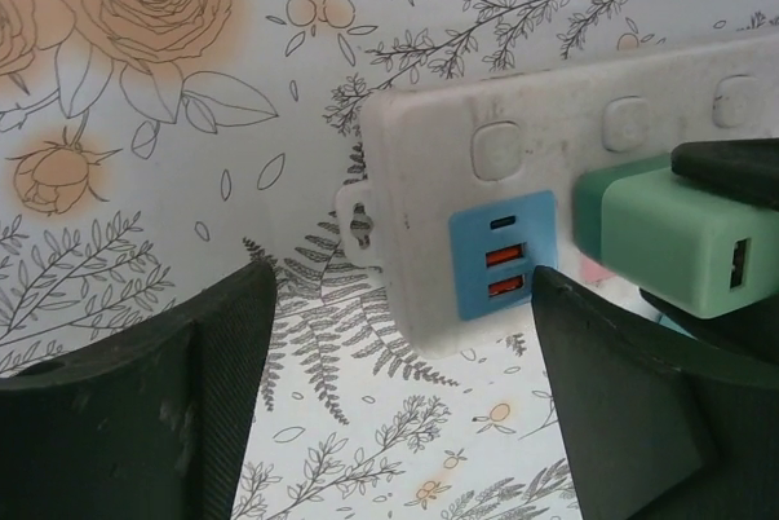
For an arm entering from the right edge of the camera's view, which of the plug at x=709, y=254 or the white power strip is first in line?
The plug
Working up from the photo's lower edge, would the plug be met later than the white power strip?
No
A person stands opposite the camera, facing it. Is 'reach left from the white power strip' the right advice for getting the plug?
Yes
